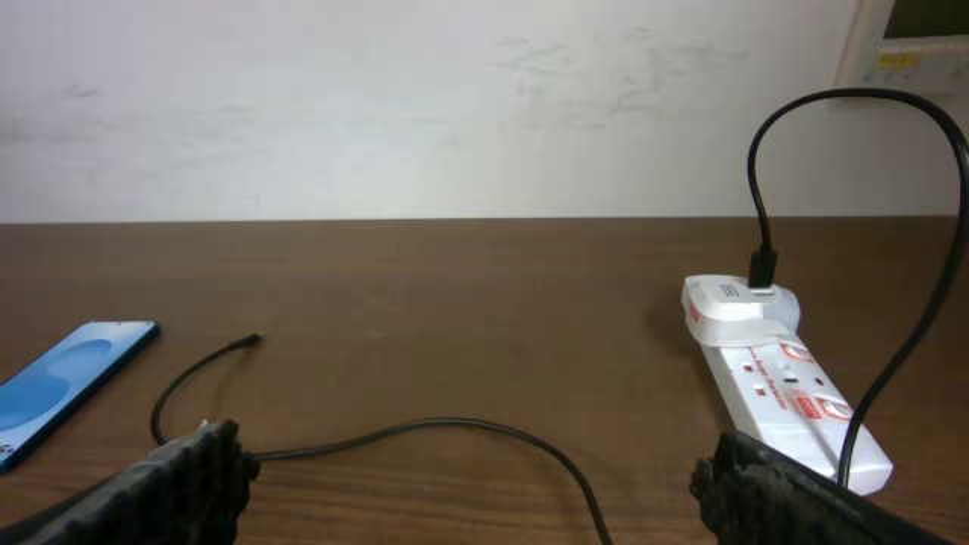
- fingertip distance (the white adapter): 27.4 cm
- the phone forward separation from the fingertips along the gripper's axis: 21.8 cm
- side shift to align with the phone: left: 32.5 cm
